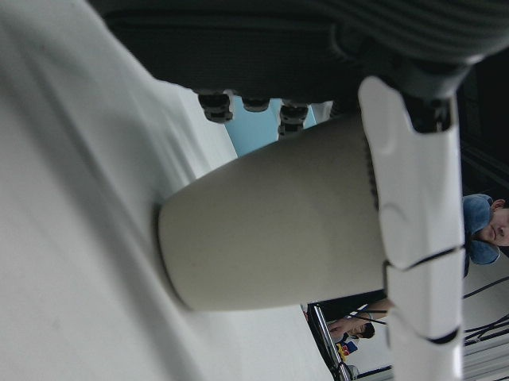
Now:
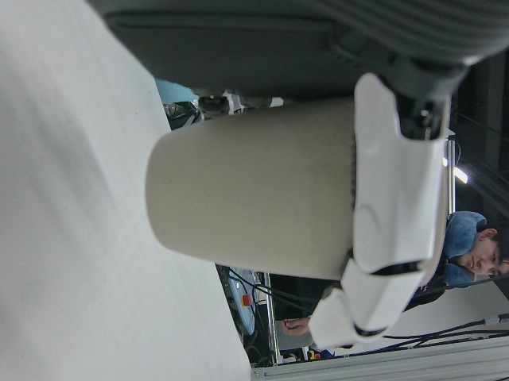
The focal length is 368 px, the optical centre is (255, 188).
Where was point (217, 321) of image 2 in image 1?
[313, 351]
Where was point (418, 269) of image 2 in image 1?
on the gripper
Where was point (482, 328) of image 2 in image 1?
out of view
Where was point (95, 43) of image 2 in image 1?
[213, 137]
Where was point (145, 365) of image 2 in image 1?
out of view
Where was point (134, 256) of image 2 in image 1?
[279, 320]
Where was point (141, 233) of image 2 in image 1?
hidden
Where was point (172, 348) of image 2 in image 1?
out of view
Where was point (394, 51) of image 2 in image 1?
on the gripper
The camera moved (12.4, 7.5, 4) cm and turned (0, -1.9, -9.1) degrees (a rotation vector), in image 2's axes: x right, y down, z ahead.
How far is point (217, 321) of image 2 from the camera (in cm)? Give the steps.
Match in image 1: (313, 351)
Lens distortion: small
Without the rotation = (313, 351) rotated by (0, 1.9, 9.1) degrees = (299, 360)
Disparity in x = 299 - 217 = 82 px
Pixels from centre = 299 - 255 = 44 px
Depth = (focal length × move right - pixels from centre × move ahead) / disparity = (368 × 12.4 - 44 × 4) / 82 = (4563.2 - 176) / 82 = 4387.2 / 82 = 53.5 cm
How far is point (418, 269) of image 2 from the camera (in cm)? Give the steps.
Match in image 1: it moves with the camera, so can't triangulate
Depth ≈ 8.6 cm
